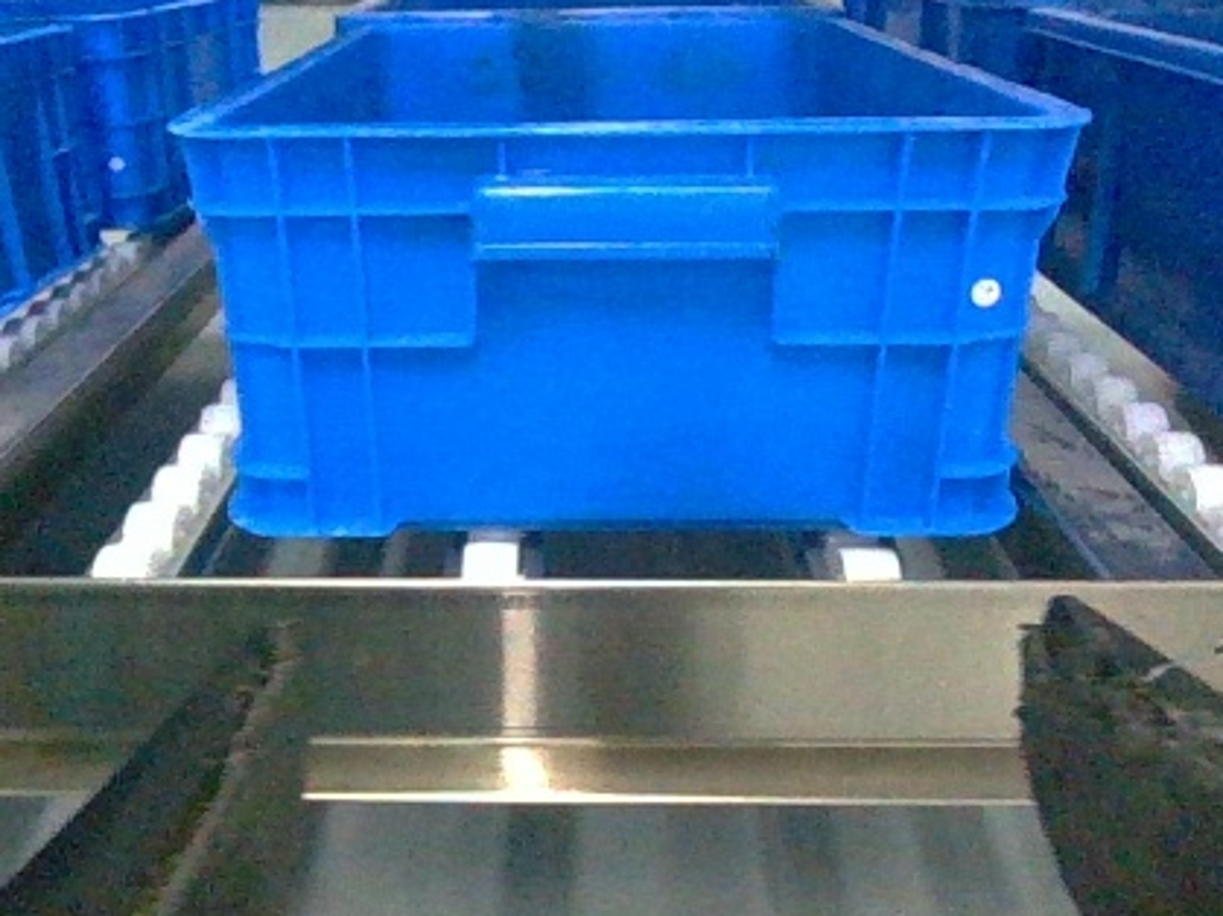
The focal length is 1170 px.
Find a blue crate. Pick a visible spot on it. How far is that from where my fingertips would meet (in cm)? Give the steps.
Where the fingertips would meet: pixel (635, 696), depth ≈ 10.1 cm
Blue crate: pixel (629, 264), depth ≈ 41.1 cm
Ahead = object depth − fingertip depth = 41.1 − 10.1 = 31.0 cm
Right of the fingertips ≈ 2.5 cm
Down from the fingertips ≈ -8.2 cm
Total distance = √(ahead² + right² + down²) = √(31.0² + 2.5² + (-8.2)²) = 32.2 cm
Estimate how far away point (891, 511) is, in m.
0.452
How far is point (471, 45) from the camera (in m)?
0.794
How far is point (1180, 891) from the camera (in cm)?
7.1
